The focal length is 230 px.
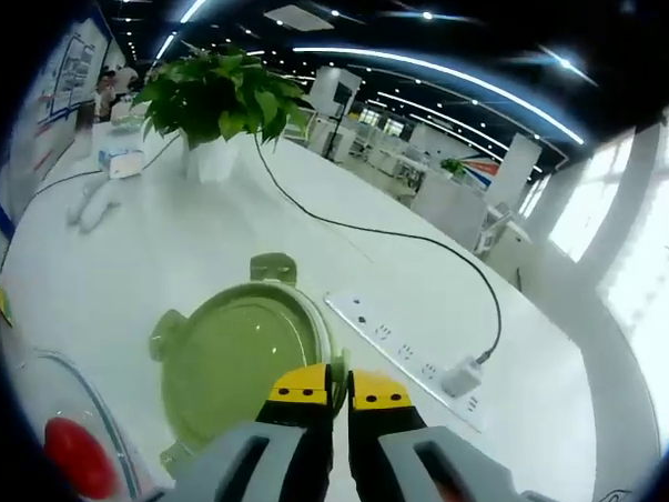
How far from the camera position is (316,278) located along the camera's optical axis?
0.353 m

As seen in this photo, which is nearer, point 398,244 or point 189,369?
point 189,369

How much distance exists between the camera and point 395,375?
0.813 ft

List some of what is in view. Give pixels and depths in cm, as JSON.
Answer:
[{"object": "white bench", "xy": [150, 261], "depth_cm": 25.2}, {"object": "round green plastic lid", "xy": [242, 360], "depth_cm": 14.0}]

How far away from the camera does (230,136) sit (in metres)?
0.350

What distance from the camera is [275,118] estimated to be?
0.414 meters

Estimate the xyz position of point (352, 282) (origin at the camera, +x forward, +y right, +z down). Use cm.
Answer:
(37.3, 2.8, 5.1)

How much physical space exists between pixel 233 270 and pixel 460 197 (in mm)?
1314

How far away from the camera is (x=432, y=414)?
20.8 centimetres

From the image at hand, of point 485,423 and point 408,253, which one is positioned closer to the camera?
point 485,423

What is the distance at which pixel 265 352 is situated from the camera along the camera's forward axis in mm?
141

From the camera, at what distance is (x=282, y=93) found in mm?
386

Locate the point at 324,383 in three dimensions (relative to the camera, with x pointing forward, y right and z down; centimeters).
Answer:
(8.4, -0.5, 5.4)

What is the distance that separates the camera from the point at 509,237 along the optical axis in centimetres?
213.8

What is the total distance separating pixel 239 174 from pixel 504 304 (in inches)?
31.67

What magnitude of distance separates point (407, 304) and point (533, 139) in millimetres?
5644

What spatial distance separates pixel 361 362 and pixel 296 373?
185 millimetres

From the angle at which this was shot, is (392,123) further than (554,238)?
Yes
